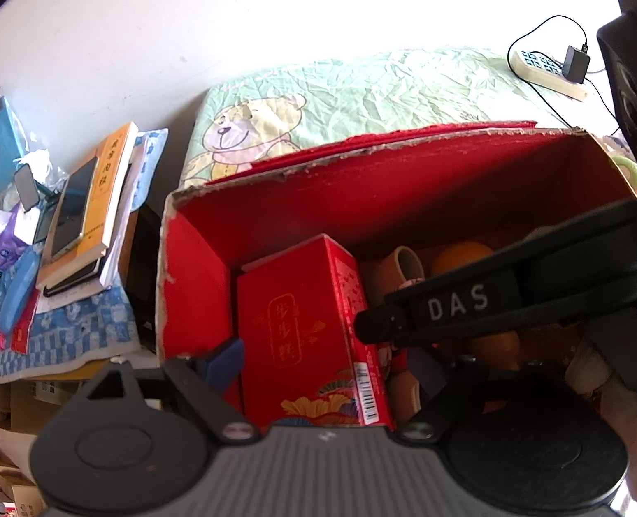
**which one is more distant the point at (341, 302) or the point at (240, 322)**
the point at (240, 322)

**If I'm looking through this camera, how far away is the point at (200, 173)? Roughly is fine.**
361 millimetres

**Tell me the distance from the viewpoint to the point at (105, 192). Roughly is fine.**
336 millimetres

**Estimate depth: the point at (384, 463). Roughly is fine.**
48 millimetres

